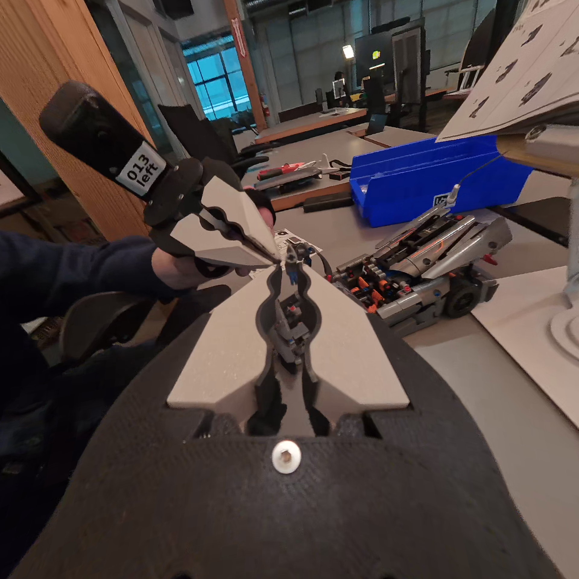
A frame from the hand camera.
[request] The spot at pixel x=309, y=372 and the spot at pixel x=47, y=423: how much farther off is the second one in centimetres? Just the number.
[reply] 23.0
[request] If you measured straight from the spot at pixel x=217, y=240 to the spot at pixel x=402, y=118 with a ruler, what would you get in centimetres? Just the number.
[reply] 588.0
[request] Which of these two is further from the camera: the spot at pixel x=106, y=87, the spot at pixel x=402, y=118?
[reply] spot at pixel x=402, y=118
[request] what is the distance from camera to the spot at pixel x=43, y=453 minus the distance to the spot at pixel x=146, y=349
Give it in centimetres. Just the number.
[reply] -23.6
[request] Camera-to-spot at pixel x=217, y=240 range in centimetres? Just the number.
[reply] 17.1
